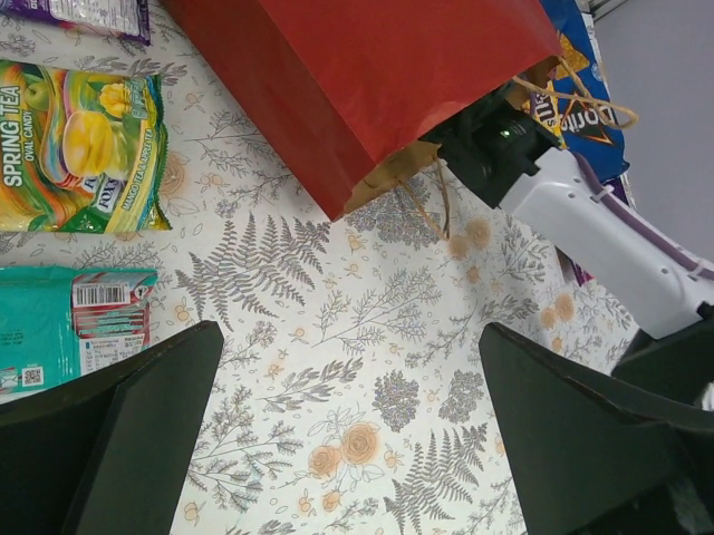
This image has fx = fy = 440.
If a curtain were drawn across the photo starting from the right edge, would the blue packet at pixel (70, 322) be hidden before the centre is? no
Would the test x < width / 2 evaluate to true for the blue packet at pixel (70, 322)? yes
